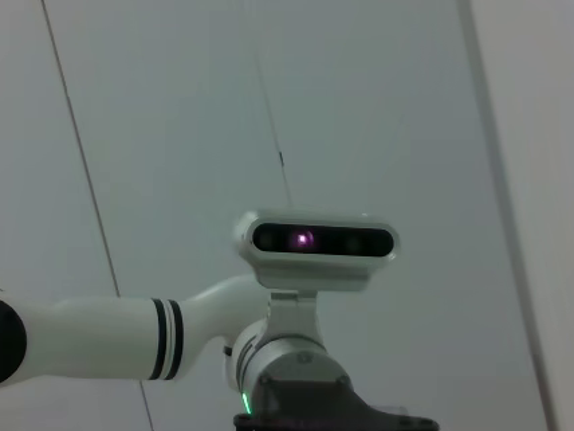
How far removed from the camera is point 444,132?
1440mm

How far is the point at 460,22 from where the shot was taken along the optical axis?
4.700 ft

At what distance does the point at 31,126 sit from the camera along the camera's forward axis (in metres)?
1.468

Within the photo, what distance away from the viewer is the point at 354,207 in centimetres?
145.8

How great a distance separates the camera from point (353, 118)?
144.9 centimetres

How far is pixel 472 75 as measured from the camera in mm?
1438

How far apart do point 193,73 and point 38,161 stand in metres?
0.327

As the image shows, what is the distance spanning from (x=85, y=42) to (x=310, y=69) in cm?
40.6

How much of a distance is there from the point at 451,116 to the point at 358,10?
24.4 centimetres

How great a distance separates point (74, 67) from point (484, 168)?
74.8 centimetres

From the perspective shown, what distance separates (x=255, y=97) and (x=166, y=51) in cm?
17.8

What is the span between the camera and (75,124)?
4.833 ft

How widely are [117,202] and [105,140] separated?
11.3cm

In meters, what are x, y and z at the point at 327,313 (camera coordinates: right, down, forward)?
(0.074, 0.178, 1.471)

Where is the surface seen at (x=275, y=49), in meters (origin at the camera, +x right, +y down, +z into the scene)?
(-0.021, -0.293, 1.449)

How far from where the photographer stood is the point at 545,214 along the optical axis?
4.078ft

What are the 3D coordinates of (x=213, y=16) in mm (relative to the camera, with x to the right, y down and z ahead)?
(-130, -350, 1450)

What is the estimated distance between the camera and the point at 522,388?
1.454m
